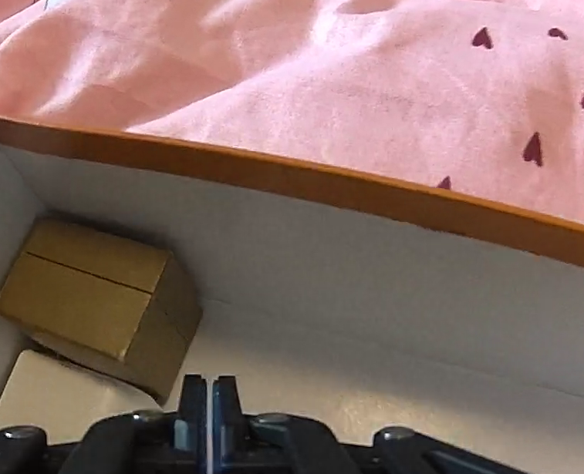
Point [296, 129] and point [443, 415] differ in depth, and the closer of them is point [443, 415].
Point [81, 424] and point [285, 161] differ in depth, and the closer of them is point [285, 161].
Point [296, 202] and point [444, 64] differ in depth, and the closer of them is point [296, 202].
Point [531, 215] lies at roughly 13 centimeters from the camera.
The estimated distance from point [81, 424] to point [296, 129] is 15 centimeters.
